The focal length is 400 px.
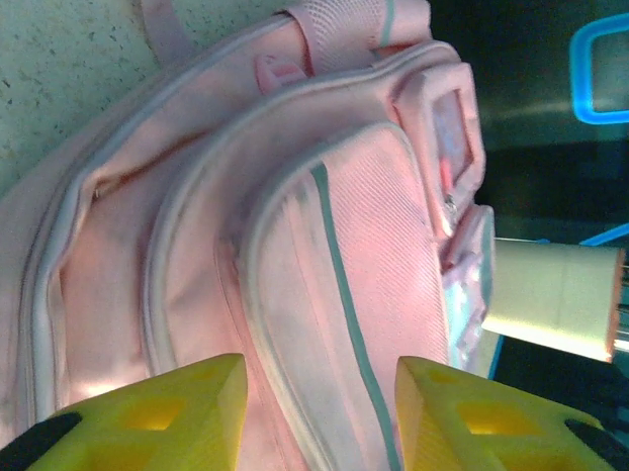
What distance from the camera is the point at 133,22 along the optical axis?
0.21 m

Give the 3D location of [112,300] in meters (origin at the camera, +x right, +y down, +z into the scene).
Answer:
(-0.073, 0.024, 0.143)

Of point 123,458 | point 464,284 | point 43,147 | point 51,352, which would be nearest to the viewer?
point 123,458

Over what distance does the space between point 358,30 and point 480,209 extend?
19.7 cm

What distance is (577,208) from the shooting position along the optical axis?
58.5 centimetres

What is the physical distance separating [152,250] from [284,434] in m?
0.10

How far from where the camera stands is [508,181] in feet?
1.97

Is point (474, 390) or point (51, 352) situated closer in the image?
point (474, 390)

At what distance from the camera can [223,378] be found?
77 mm

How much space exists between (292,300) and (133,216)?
7.0 centimetres

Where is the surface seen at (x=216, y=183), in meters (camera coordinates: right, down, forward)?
(-0.039, -0.021, 0.159)

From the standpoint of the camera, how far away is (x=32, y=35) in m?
0.17

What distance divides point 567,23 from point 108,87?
0.42m

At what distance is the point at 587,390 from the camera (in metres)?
0.78

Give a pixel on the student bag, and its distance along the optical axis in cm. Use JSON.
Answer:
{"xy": [386, 253], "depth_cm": 21.6}

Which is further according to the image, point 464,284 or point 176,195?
point 464,284

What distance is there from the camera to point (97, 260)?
14.5cm

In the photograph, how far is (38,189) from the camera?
0.15 meters
